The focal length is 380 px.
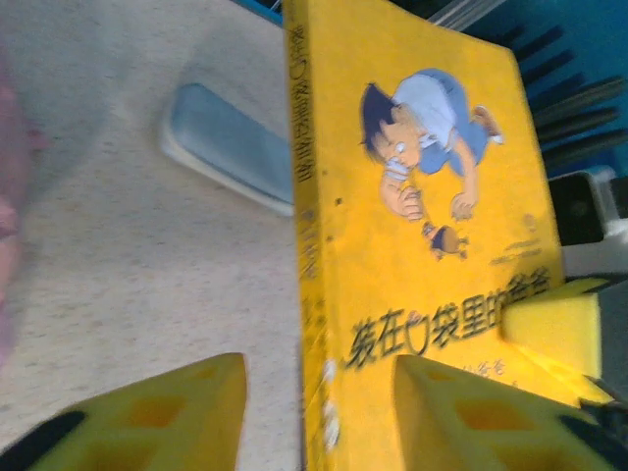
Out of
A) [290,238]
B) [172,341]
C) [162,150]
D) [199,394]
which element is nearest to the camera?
[199,394]

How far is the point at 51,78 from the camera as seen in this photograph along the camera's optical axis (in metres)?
0.307

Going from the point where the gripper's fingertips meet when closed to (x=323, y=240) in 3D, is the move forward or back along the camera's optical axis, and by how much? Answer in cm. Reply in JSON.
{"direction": "forward", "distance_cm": 2.9}

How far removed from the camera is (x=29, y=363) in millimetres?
239

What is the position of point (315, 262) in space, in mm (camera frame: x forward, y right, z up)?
(122, 0, -9)

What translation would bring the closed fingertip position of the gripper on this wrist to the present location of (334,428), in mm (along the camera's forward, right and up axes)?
(19, 5, -23)

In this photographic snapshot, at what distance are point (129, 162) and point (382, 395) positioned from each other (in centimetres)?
30.0

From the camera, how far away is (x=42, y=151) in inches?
11.19

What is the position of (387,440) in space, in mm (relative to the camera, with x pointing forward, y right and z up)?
(122, 24, -66)

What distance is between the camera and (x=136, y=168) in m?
0.335

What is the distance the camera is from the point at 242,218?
40.3cm

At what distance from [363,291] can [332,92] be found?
72 mm

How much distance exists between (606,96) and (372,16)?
38.9 cm

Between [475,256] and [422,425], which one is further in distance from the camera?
[475,256]

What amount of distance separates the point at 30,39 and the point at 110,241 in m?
0.177

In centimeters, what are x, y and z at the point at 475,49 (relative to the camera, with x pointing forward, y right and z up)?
(19.7, 8.4, 9.7)

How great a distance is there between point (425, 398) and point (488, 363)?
0.103 m

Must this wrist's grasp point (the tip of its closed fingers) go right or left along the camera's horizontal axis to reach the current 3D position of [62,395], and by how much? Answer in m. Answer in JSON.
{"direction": "left", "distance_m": 0.165}

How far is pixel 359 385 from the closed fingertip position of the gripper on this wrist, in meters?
0.033

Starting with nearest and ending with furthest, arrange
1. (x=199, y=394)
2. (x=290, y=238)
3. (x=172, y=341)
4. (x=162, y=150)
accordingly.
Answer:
(x=199, y=394)
(x=172, y=341)
(x=162, y=150)
(x=290, y=238)

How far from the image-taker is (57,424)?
61 millimetres

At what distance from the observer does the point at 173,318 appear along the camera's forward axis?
31.5 cm

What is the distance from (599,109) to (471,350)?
424 millimetres

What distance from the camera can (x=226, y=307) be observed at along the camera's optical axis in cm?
35.3

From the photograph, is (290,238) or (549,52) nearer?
(290,238)

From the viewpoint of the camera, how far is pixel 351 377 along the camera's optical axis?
11.9 centimetres

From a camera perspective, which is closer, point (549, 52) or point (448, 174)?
point (448, 174)
